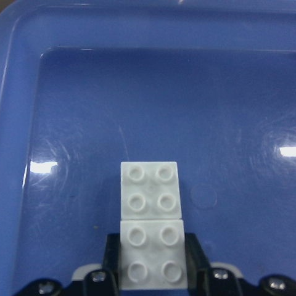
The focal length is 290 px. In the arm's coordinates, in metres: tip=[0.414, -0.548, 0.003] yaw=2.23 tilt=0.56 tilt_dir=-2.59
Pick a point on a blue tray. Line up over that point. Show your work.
Blue tray: at (5, 123)
Where the gripper would land: (151, 251)
Gap right in the image ≈ -0.086 m
Gap up in the image ≈ 0.072 m
Image right, in the arm's axes = (cos(yaw), sin(yaw)) = (cos(2.23), sin(2.23)) = (-0.612, 0.790)
Image up, in the arm's axes = (-sin(yaw), cos(yaw)) = (-0.790, -0.612)
Move = gap right × image right + gap up × image up = -0.086 × (-0.612, 0.790) + 0.072 × (-0.790, -0.612) = (-0.004, -0.112) m
Goal = tip + move = (0.414, -0.548) + (-0.004, -0.112) = (0.410, -0.660) m
Length of the move = √((-0.004)² + (-0.112)²) = 0.112 m
Already lined up (within 0.02 m)? 0.112 ≥ 0.02, so no
